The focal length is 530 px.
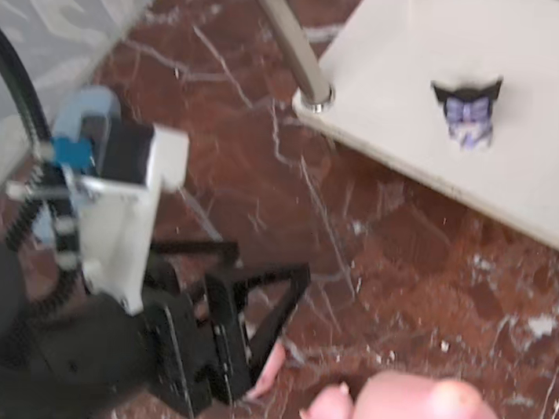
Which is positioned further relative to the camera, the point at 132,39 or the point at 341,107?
the point at 132,39

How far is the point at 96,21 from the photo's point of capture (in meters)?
0.736

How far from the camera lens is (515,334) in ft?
1.301

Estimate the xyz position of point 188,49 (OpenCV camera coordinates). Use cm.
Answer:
(-9.7, -17.2, 63.2)

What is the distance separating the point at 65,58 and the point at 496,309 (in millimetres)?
594

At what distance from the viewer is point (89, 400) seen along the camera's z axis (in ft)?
0.922

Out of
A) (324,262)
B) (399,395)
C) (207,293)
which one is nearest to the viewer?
(399,395)

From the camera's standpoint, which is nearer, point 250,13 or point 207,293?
point 207,293

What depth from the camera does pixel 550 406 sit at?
36.9cm

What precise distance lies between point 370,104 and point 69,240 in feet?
0.844

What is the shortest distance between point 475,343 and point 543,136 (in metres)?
0.162

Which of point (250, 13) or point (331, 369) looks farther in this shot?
point (250, 13)

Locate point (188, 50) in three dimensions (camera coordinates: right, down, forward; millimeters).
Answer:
(-98, -171, 632)

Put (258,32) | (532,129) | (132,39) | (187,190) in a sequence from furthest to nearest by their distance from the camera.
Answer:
(132,39) → (258,32) → (187,190) → (532,129)

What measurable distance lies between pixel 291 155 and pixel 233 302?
10.13 inches

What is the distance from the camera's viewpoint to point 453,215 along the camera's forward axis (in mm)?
451

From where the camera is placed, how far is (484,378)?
15.46 inches

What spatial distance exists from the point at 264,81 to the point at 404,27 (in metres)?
0.171

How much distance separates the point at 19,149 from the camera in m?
0.731

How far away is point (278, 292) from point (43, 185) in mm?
242

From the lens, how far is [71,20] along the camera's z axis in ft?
2.341

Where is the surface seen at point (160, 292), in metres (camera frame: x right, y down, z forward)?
(-0.056, 0.038, 0.289)

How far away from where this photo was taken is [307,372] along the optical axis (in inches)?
17.43
